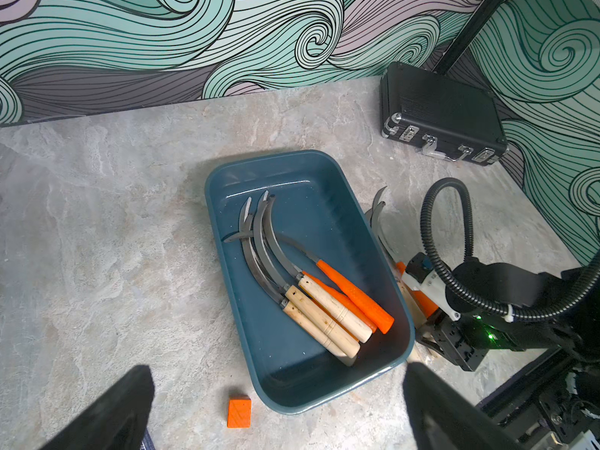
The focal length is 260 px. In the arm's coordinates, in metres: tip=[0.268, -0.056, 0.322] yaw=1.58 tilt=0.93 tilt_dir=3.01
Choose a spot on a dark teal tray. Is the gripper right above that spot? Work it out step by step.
Dark teal tray: pixel (298, 376)
Spot straight below the gripper: (241, 360)
Error right in the picture ≈ 0.086 m
Error up in the picture ≈ -0.021 m
Picture right, in the arm's axes = (cos(yaw), sin(yaw)) = (cos(1.58), sin(1.58)) = (-0.009, 1.000)
Picture up, in the arm's axes = (-sin(yaw), cos(yaw)) = (-1.000, -0.009)
Move = error right × picture right + error up × picture up = 0.086 × (-0.009, 1.000) + (-0.021) × (-1.000, -0.009) = (0.020, 0.086) m
Target = tip + move = (0.268, -0.056) + (0.020, 0.086) = (0.288, 0.030) m
Distance to move = √(0.020² + 0.086²) = 0.088 m
Lined up (within 0.02 m)? 0.088 ≥ 0.02, so no
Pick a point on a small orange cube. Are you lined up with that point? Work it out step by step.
Small orange cube: pixel (240, 406)
Spot straight below the gripper: (241, 360)
Error right in the picture ≈ 0.002 m
Error up in the picture ≈ -0.050 m
Picture right, in the arm's axes = (cos(yaw), sin(yaw)) = (cos(1.58), sin(1.58)) = (-0.009, 1.000)
Picture up, in the arm's axes = (-sin(yaw), cos(yaw)) = (-1.000, -0.009)
Move = error right × picture right + error up × picture up = 0.002 × (-0.009, 1.000) + (-0.050) × (-1.000, -0.009) = (0.050, 0.002) m
Target = tip + move = (0.268, -0.056) + (0.050, 0.002) = (0.318, -0.054) m
Distance to move = √(0.050² + 0.002²) = 0.050 m
Lined up (within 0.02 m)? 0.050 ≥ 0.02, so no
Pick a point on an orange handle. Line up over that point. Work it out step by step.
Orange handle: pixel (364, 302)
Spot straight below the gripper: (241, 360)
Error right in the picture ≈ 0.192 m
Error up in the picture ≈ 0.077 m
Picture right, in the arm's axes = (cos(yaw), sin(yaw)) = (cos(1.58), sin(1.58)) = (-0.009, 1.000)
Picture up, in the arm's axes = (-sin(yaw), cos(yaw)) = (-1.000, -0.009)
Move = error right × picture right + error up × picture up = 0.192 × (-0.009, 1.000) + 0.077 × (-1.000, -0.009) = (-0.079, 0.191) m
Target = tip + move = (0.268, -0.056) + (-0.079, 0.191) = (0.189, 0.135) m
Distance to move = √((-0.079)² + 0.191²) = 0.207 m
Lined up before moving (within 0.02 m)? 0.207 ≥ 0.02, so no
